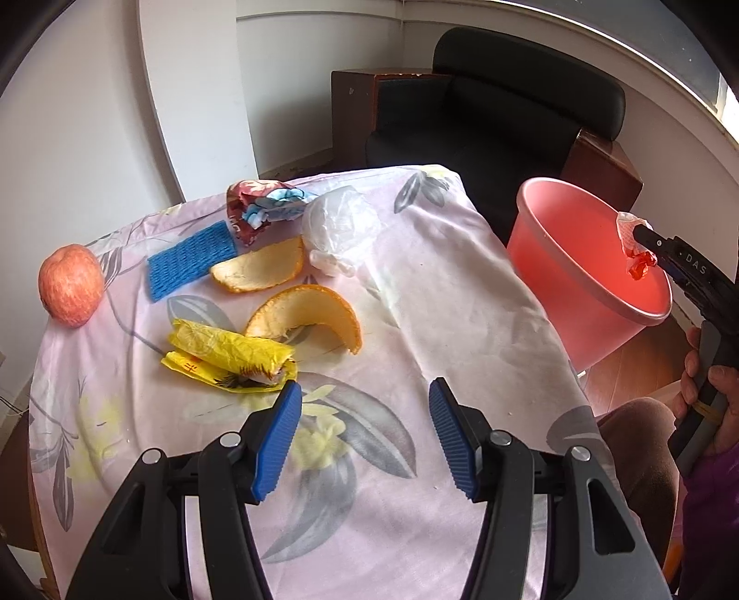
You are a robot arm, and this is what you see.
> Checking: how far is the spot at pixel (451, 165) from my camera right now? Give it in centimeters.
I'd say 64.8 centimeters.
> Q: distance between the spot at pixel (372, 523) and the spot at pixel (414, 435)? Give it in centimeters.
Just about 5.7 centimeters.
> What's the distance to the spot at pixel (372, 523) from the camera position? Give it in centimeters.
About 12.0 centimeters.
